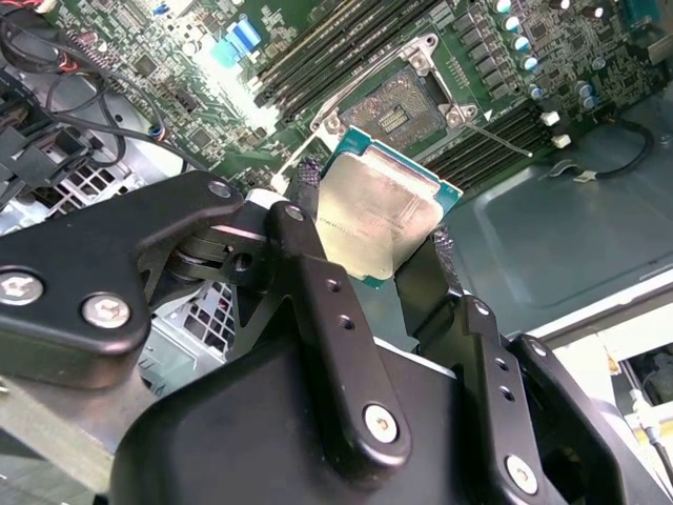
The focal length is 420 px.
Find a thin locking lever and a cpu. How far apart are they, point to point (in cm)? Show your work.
Thin locking lever: at (495, 137), depth ~ 30.1 cm
Cpu: at (379, 205), depth ~ 14.1 cm
Gap across the image ~ 12.2 cm
Depth gap = 30.1 - 14.1 = 16.0 cm
Total distance = sqrt(gap across the image**2 + depth gap**2) = sqrt(12.2**2 + 16.0**2) = 20.1 cm
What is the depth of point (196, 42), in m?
0.271
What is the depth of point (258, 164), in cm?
32.0
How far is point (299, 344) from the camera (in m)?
0.079
